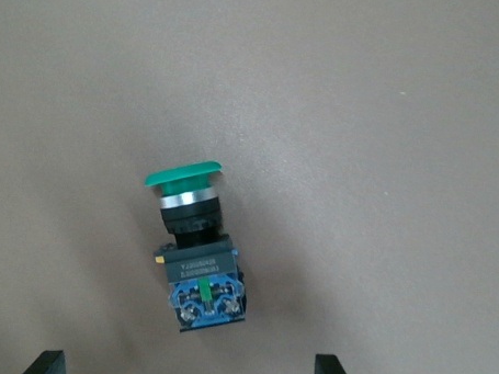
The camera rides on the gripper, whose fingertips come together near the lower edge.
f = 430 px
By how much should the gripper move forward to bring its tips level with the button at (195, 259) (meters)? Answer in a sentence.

For the fingertips to be even with the button at (195, 259), the arm must advance 0.04 m.

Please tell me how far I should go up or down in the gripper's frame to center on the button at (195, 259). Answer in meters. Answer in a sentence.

The gripper's vertical error to the button at (195, 259), expressed in its own frame, is 0.03 m up.

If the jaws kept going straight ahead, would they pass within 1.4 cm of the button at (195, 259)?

no

